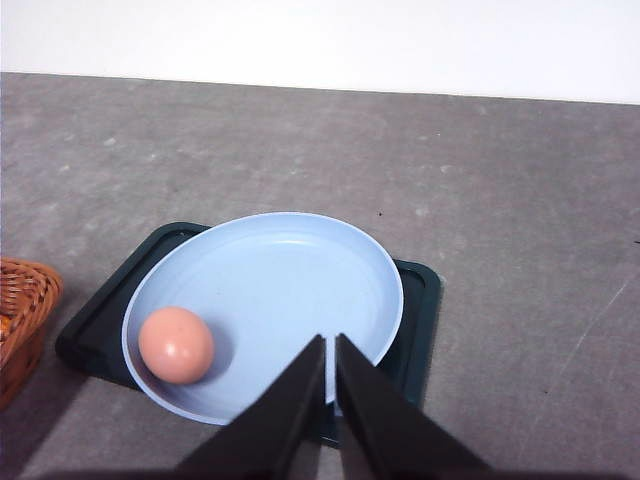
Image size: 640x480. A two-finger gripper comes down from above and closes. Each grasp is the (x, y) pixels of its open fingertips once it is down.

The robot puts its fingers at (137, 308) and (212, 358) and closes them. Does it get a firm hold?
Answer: No

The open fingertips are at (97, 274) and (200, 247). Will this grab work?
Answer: No

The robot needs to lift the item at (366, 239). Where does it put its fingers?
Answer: [[118, 333], [227, 331]]

